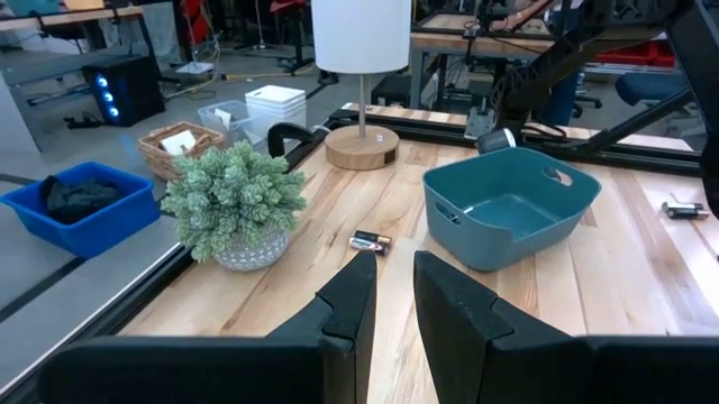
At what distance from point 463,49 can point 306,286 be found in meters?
1.839

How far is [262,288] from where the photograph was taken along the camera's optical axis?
1.345ft

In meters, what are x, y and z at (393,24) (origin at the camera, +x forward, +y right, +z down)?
(0.537, 0.046, -0.269)

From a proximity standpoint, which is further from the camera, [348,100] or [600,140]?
[348,100]

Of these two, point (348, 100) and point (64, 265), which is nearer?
point (64, 265)

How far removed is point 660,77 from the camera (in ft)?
7.335

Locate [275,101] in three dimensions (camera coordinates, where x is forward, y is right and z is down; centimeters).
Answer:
(263.2, -63.2, -75.3)

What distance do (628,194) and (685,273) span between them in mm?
181

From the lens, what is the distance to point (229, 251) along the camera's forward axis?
0.392 m

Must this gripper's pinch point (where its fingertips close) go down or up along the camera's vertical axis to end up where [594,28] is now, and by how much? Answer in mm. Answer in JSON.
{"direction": "up", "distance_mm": 217}

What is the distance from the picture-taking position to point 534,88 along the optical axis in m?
0.603

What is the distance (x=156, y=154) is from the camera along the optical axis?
2234 mm

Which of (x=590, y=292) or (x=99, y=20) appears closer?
(x=590, y=292)

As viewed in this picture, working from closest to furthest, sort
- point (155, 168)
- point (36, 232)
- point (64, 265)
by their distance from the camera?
point (64, 265) < point (36, 232) < point (155, 168)

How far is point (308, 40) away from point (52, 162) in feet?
11.180

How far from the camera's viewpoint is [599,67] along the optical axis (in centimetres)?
356.3

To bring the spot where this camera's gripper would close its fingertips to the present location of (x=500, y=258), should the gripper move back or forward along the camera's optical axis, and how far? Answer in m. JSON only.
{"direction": "forward", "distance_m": 0.300}

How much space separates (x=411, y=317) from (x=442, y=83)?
2870mm

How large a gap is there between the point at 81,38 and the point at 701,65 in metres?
4.328

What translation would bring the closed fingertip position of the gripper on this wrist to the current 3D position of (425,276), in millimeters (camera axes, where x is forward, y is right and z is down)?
(-22, 5, -2)

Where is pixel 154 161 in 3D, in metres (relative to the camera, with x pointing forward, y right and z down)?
(2.277, -1.315, -0.280)

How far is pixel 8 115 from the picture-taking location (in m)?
2.628

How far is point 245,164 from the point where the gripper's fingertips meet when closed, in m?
0.313

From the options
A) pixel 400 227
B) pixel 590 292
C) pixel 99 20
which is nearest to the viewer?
pixel 590 292

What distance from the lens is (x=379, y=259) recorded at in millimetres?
452

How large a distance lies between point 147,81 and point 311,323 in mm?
3841

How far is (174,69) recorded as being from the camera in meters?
3.971
